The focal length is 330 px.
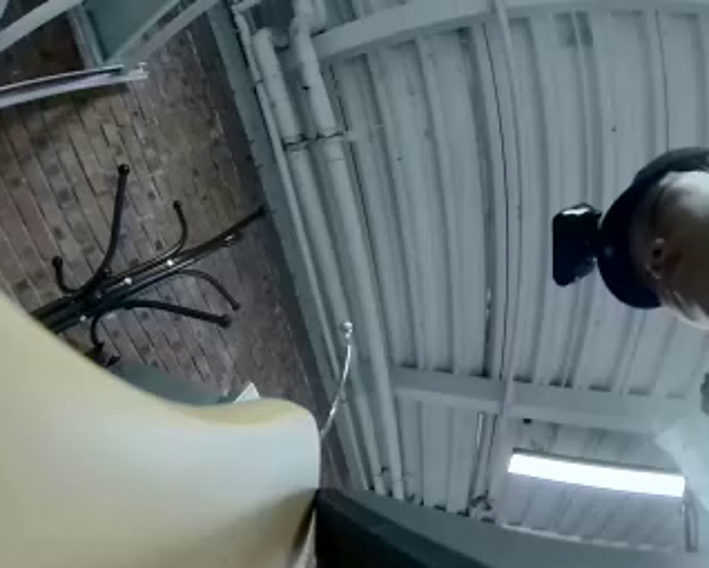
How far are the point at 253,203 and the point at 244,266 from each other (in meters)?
0.305

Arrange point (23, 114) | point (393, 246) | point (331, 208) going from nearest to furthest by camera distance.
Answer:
point (23, 114) < point (331, 208) < point (393, 246)

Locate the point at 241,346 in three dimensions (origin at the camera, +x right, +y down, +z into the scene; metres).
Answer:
(-0.507, 0.283, 1.449)

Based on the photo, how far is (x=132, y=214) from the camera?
3.186 ft

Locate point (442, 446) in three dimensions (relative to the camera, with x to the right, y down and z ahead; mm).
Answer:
(708, 1209, 2412)

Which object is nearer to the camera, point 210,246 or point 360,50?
point 210,246

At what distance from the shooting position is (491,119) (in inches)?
55.61

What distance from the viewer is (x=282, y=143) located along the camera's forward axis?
1387 millimetres

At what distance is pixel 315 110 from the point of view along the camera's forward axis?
4.178ft

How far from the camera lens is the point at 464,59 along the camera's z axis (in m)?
1.343

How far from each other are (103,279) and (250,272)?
1.033m

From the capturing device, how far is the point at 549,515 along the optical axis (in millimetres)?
2286

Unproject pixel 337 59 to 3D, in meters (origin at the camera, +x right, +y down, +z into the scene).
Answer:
(-0.037, -1.049, 1.452)

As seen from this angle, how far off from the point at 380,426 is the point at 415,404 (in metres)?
0.308

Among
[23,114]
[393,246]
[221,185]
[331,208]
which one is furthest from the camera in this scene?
[393,246]

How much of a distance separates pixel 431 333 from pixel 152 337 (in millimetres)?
1537

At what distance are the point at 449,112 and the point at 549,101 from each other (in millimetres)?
423

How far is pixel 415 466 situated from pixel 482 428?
77.0 cm

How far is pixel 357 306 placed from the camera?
177.8cm

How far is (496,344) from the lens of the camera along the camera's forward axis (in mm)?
1891

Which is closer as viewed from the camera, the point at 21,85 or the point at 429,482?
the point at 21,85

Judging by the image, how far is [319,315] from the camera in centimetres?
176.8
